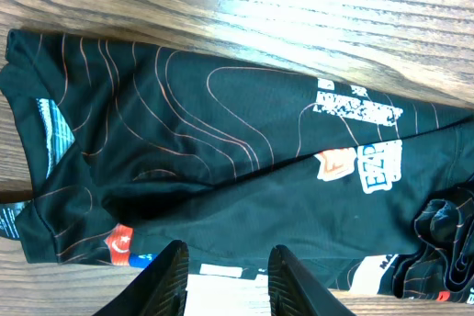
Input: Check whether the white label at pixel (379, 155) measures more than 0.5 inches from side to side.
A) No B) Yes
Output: B
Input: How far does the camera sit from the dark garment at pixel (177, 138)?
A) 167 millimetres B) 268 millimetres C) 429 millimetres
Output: A
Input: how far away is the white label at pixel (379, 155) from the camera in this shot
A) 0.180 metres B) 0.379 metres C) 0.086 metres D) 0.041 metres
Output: A
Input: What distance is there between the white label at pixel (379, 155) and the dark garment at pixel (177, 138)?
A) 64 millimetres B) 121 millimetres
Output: B
